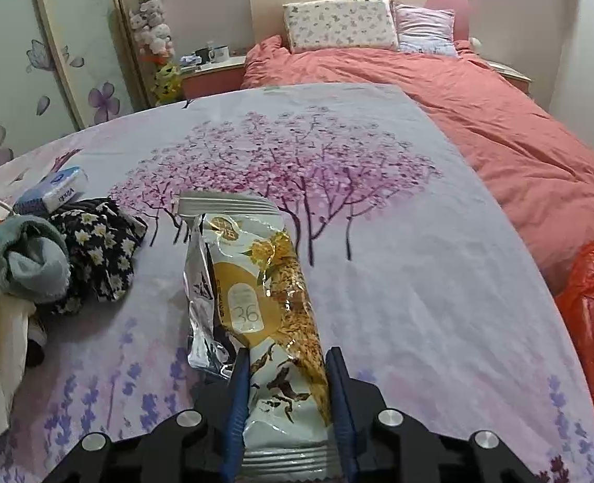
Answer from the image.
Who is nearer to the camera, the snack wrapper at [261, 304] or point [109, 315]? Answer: snack wrapper at [261, 304]
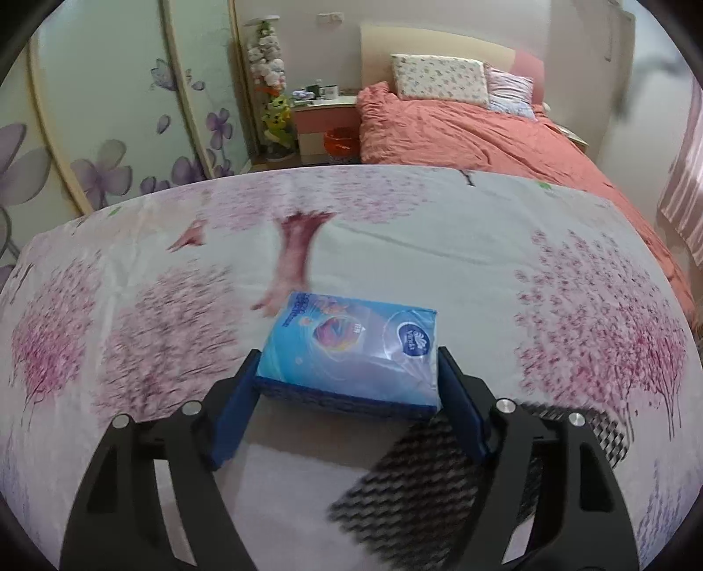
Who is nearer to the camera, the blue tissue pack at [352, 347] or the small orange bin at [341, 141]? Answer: blue tissue pack
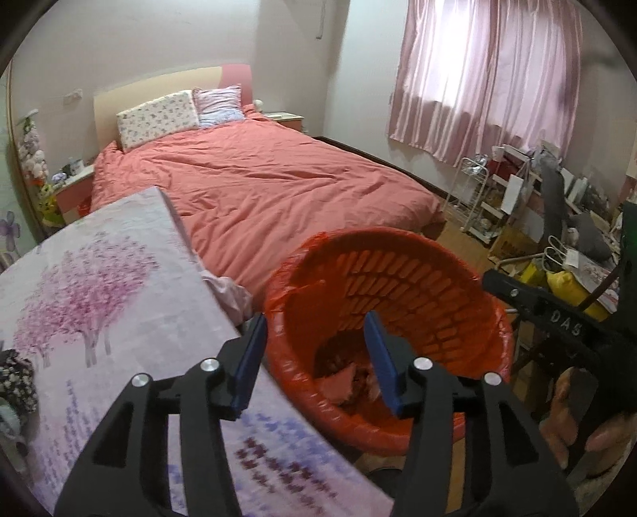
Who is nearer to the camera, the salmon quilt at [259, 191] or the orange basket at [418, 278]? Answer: orange basket
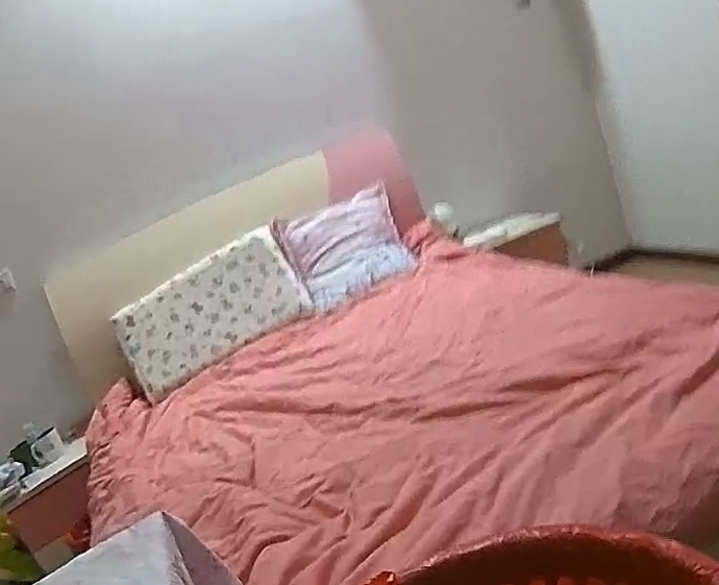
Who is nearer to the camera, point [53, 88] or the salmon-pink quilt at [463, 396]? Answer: salmon-pink quilt at [463, 396]
